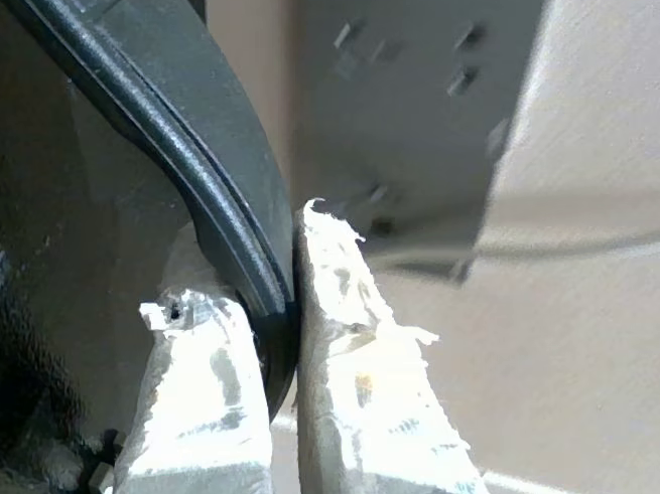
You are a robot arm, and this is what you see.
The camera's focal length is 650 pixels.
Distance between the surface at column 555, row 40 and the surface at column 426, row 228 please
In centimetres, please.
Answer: 11.6
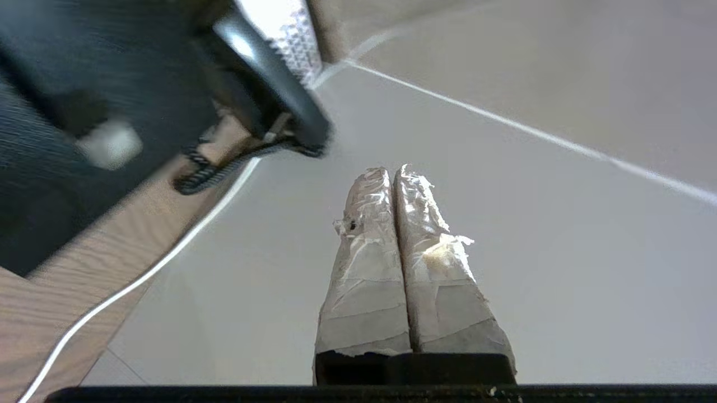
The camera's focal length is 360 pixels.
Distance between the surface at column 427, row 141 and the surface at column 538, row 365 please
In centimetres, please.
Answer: 30.4
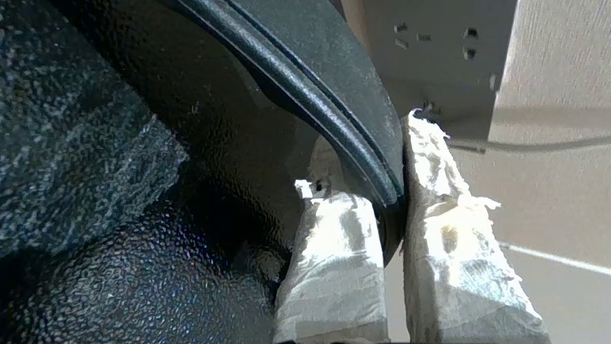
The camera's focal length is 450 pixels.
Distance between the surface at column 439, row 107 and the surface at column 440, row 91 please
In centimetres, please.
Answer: 2.1
